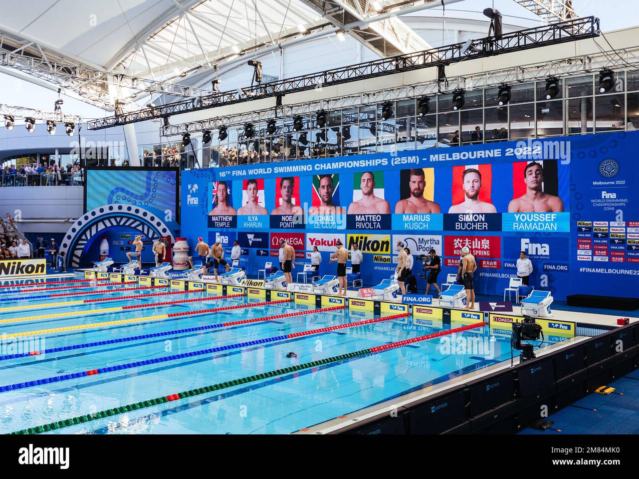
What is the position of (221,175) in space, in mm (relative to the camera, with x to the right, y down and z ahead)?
(-3736, -2442, 21014)

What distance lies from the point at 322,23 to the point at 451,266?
833cm

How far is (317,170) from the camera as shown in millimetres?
18078

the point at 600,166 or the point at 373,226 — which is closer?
the point at 600,166

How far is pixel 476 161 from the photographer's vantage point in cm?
1462

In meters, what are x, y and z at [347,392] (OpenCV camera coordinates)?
(0.32, 1.74, 6.24)

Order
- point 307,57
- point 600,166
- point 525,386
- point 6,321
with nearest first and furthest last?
point 525,386
point 6,321
point 600,166
point 307,57

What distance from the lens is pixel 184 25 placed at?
19810 millimetres

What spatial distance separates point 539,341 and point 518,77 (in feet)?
25.0

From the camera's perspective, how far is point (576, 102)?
1358cm

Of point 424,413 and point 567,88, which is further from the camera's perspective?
point 567,88

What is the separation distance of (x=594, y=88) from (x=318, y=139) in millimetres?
8662

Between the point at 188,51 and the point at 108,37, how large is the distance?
3119 mm

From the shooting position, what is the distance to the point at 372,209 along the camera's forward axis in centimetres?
1659

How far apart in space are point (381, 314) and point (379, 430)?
26.4 ft

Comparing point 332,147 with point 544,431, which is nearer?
point 544,431

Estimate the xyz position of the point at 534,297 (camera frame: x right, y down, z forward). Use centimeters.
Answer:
(421, 114, 1078)

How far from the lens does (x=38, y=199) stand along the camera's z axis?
970 inches

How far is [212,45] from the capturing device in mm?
20514

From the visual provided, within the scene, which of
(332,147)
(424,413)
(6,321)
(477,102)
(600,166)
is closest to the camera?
(424,413)

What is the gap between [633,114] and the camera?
12.7 metres

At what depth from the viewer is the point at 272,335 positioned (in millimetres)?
9445

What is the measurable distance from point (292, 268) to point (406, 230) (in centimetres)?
403
